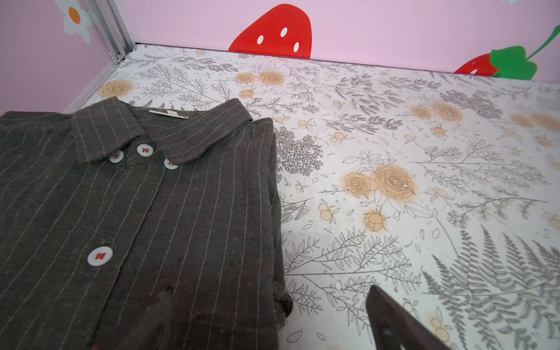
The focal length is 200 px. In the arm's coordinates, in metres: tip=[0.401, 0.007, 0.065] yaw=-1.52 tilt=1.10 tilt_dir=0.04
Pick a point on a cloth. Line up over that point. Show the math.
Cloth: pixel (187, 222)
Where the gripper would land: (269, 301)
Gap right in the image ≈ -0.058 m
Gap up in the image ≈ 0.046 m
Image right, in the arm's axes = (cos(yaw), sin(yaw)) = (cos(-1.52), sin(-1.52)) = (0.051, -0.999)
Image up, in the arm's axes = (-sin(yaw), cos(yaw)) = (0.999, 0.051)
Move = gap right × image right + gap up × image up = -0.058 × (0.051, -0.999) + 0.046 × (0.999, 0.051) = (0.043, 0.060) m
New position = tip + move = (0.401, 0.007) + (0.043, 0.060) = (0.444, 0.067) m
Length of the move = √(0.043² + 0.060²) = 0.074 m
Lined up before moving (within 0.02 m)? 0.074 ≥ 0.02, so no
